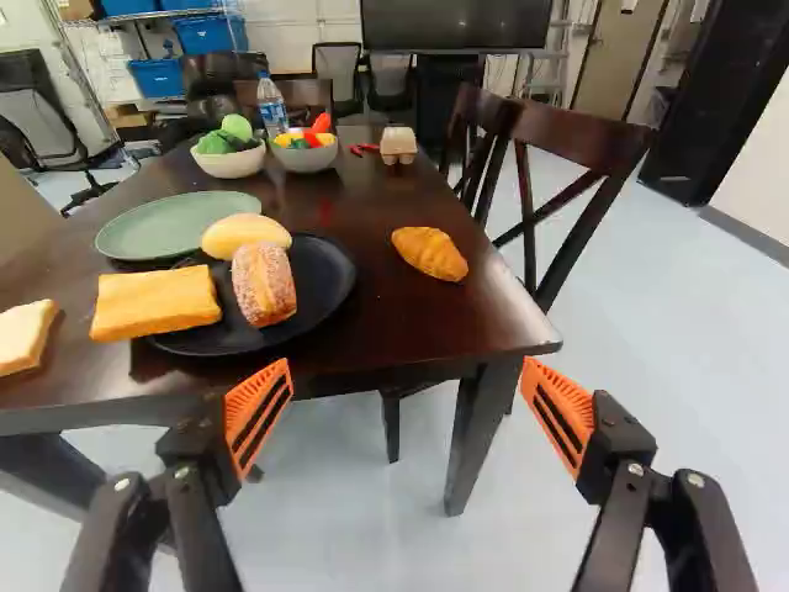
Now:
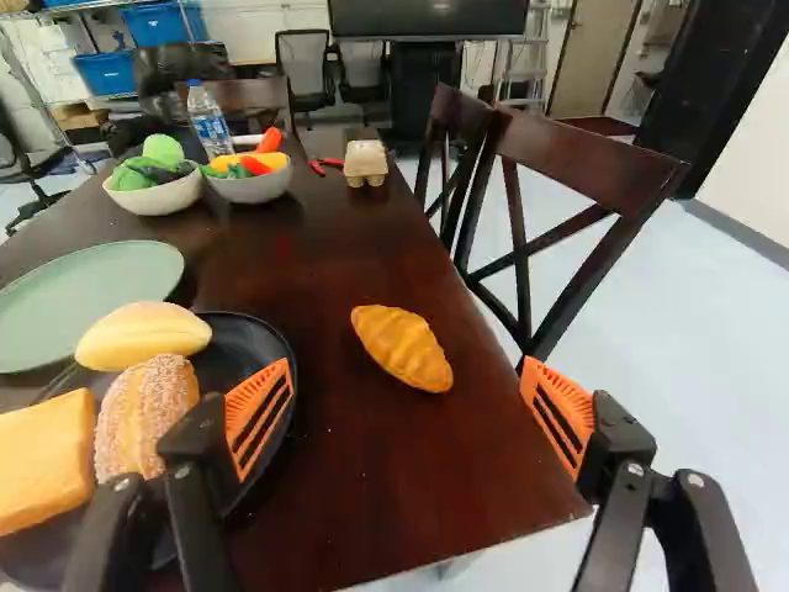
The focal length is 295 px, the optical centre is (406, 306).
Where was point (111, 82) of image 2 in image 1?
[160, 85]
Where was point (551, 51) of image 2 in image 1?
[571, 65]
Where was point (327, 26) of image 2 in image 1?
[359, 39]
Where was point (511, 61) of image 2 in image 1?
[531, 73]
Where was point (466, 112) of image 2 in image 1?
[485, 105]
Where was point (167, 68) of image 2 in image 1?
[213, 74]
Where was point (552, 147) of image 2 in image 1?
[553, 127]
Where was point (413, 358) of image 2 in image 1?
[438, 254]
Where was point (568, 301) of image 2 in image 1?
[565, 253]
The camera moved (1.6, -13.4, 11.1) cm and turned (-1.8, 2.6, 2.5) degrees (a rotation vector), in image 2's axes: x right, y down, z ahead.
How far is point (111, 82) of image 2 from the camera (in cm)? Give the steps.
In image 1: (160, 85)
Lens distortion: too large to triangulate
Estimated depth ~ 247.3 cm
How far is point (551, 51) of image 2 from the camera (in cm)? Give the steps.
In image 1: (571, 65)
Lens distortion: small
Without the rotation = (571, 65) rotated by (1.8, -2.6, -2.5) degrees = (547, 48)
Shift in x = 547 - 551 = -4 px, too small to triangulate
Estimated depth ~ 349.1 cm
